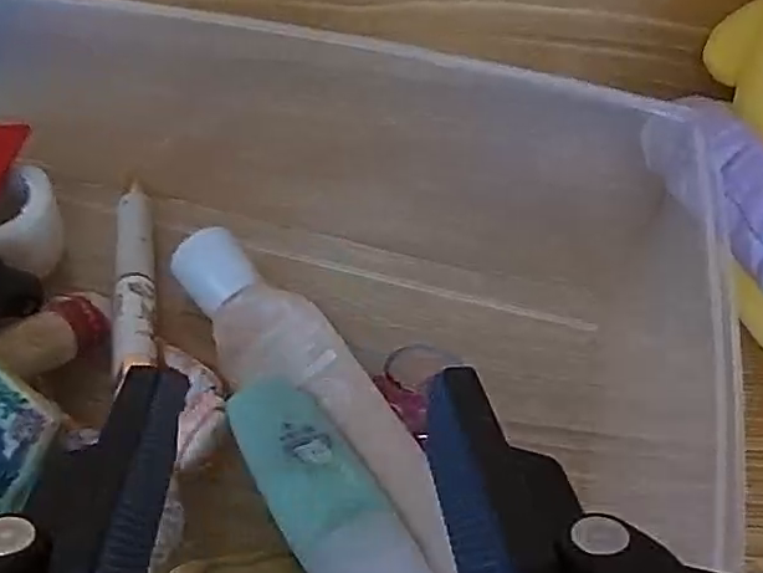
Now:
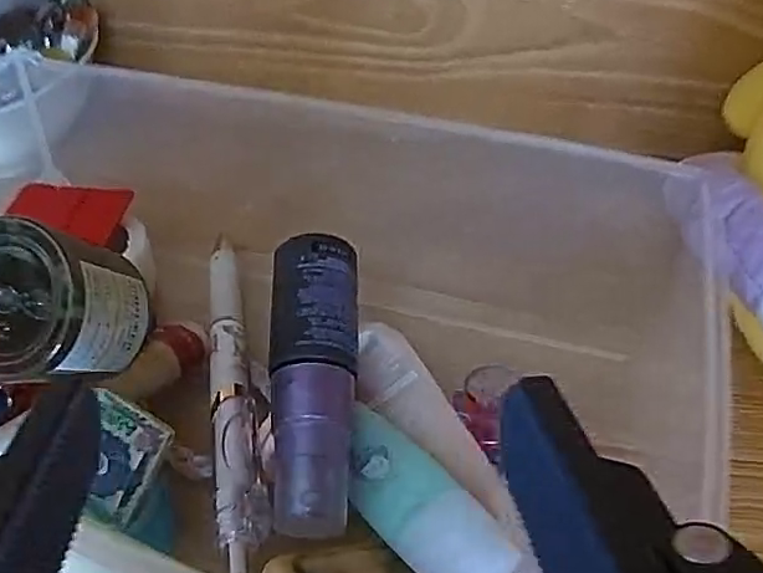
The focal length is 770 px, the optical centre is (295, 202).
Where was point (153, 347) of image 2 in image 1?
[40, 317]
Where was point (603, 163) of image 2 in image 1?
[577, 98]
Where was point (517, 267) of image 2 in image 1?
[472, 220]
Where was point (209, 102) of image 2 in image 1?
[117, 22]
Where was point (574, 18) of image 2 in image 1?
out of view
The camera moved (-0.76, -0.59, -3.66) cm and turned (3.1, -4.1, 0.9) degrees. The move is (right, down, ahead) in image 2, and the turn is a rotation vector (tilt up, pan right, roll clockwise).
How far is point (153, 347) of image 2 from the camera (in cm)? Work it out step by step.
Match in image 1: (40, 317)
Lens distortion: too large to triangulate
Depth: about 23.5 cm
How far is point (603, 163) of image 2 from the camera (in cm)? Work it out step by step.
Match in image 1: (577, 98)
Lens distortion: too large to triangulate
Depth: about 21.7 cm
